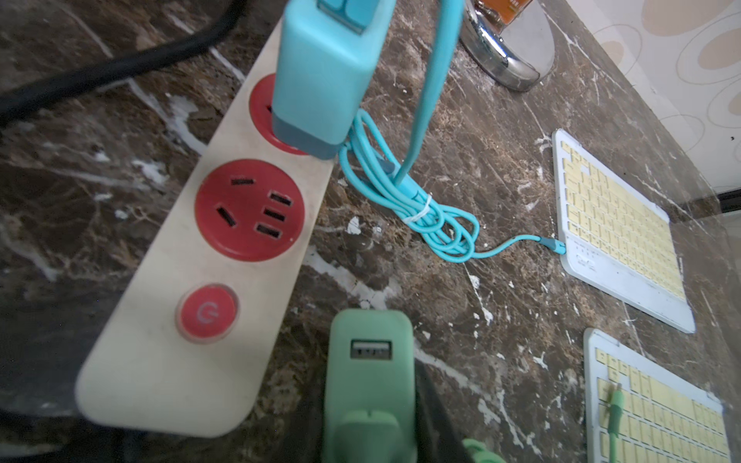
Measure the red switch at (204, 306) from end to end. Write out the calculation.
Physical size ≈ 1.6 cm
Edge pixels: (196, 289), (220, 337)
Size in pixels = √((220 - 196)² + (337 - 289)²) = 54 px
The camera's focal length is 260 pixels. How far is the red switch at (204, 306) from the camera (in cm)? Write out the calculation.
Distance = focal length · physical size / size in pixels = 260 · 1.6 / 54 = 7.7 cm
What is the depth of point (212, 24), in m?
0.136
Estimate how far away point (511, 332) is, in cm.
18.0
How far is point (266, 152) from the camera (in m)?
0.103
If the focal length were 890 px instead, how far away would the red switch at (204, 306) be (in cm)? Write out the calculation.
Distance = focal length · physical size / size in pixels = 890 · 1.6 / 54 = 26.4 cm
